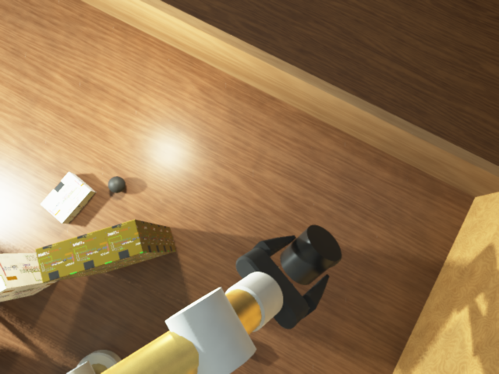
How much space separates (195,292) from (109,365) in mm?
239

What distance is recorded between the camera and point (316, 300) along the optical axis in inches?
25.88

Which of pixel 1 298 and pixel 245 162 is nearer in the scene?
pixel 1 298

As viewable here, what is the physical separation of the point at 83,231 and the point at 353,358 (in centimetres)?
68.9

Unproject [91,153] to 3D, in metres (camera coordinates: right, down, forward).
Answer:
(-0.384, -0.082, 1.039)

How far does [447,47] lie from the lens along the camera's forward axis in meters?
1.830

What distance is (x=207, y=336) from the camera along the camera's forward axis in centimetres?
49.0

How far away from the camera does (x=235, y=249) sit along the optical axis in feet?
3.273

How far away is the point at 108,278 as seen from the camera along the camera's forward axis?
996 millimetres

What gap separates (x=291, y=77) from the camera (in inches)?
34.82

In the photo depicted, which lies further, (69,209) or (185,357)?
(69,209)

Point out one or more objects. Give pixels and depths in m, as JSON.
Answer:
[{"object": "mug", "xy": [310, 255], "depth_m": 0.718}]

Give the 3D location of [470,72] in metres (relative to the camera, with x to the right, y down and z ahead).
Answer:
(0.937, -0.484, 1.811)

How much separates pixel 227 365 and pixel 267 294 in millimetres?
125

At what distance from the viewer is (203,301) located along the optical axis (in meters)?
0.500

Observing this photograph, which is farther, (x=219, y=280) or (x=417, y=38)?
(x=417, y=38)

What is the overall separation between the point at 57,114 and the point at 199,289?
555 mm

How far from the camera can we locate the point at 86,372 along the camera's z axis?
0.833 m
